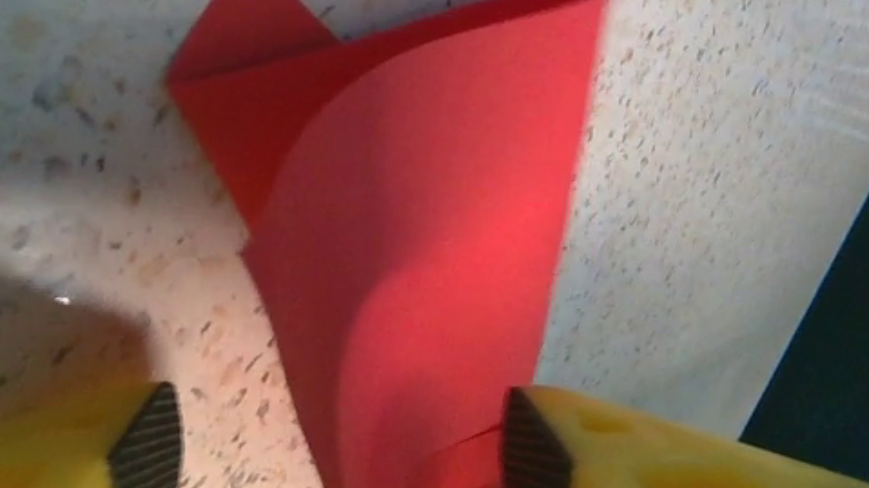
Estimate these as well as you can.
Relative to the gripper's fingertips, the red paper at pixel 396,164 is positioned zero inches right, one inch up and one inch forward.
